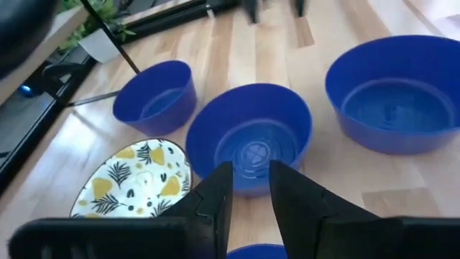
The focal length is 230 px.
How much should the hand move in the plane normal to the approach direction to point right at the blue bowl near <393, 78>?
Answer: Right: 16.6 centimeters, up: 2.4 centimeters.
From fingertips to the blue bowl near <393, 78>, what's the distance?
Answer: About 23.3 centimeters.
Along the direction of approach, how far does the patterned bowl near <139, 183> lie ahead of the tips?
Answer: About 12.7 centimeters.
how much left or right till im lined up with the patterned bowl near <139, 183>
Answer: Left: 11.3 centimeters.
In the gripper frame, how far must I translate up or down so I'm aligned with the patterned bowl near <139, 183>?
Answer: Down: 8.7 centimeters.
